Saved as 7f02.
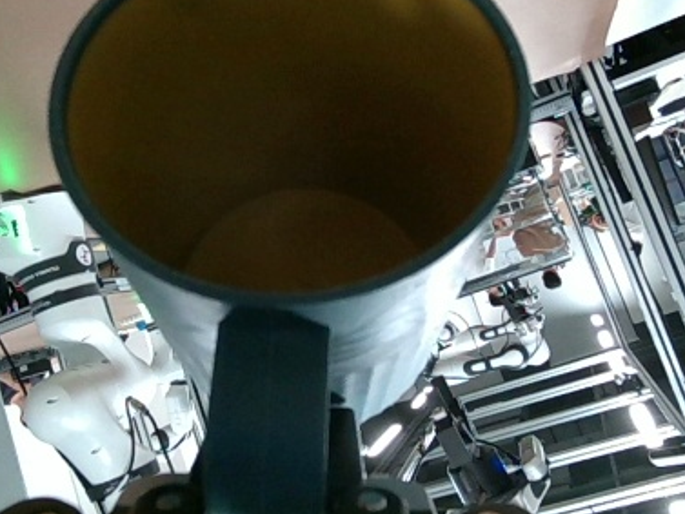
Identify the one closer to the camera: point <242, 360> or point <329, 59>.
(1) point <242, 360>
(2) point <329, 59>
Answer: (1) point <242, 360>
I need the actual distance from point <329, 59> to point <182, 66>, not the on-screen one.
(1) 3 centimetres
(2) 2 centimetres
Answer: (1) 3 centimetres
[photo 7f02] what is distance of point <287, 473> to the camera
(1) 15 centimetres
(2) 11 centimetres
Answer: (2) 11 centimetres
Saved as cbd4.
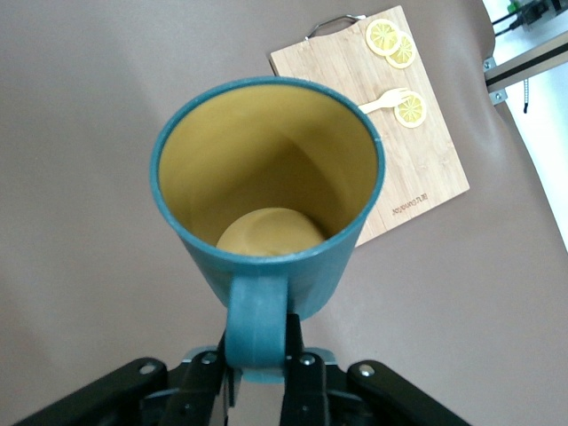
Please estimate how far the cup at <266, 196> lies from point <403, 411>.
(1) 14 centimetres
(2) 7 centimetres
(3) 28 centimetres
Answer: (1) 14 centimetres
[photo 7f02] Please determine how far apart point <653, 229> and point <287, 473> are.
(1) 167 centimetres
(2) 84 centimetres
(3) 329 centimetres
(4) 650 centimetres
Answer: (1) 167 centimetres
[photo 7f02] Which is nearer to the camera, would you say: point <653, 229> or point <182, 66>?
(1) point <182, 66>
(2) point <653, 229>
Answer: (1) point <182, 66>
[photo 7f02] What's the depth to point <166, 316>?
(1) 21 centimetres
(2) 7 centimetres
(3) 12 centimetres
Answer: (3) 12 centimetres
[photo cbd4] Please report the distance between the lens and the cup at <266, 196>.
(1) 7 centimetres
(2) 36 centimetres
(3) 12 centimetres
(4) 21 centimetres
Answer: (4) 21 centimetres
